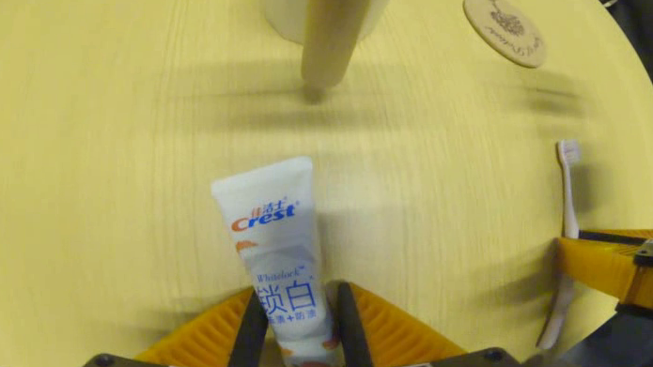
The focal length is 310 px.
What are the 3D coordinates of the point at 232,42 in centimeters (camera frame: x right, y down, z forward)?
(-5.6, -9.9, 16.0)

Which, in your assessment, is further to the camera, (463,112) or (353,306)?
(463,112)

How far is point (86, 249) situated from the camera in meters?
0.126

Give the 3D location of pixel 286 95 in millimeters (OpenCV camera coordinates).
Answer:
(-22, -56, 160)

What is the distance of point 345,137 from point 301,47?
7.2 centimetres

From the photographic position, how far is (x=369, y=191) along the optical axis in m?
0.158

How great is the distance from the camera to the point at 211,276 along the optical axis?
137 millimetres

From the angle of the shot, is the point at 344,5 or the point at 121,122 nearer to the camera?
the point at 344,5

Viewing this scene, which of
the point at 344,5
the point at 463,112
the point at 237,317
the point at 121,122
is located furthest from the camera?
the point at 463,112

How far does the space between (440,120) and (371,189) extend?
2.64 inches

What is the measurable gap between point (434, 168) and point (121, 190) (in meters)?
0.176

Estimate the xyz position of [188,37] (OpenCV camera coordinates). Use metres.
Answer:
(-0.087, -0.107, 0.156)

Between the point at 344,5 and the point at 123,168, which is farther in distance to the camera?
the point at 123,168

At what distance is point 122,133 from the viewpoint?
14.0 cm

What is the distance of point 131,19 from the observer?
15.2 centimetres

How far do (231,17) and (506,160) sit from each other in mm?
213

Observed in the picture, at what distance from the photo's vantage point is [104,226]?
0.131 metres

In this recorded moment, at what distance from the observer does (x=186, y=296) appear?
13.3 cm

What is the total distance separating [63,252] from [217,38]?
0.180 metres

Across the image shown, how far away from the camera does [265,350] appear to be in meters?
0.133

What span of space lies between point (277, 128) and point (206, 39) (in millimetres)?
84

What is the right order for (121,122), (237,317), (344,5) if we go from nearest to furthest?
(344,5), (237,317), (121,122)

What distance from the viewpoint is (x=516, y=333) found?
0.159m
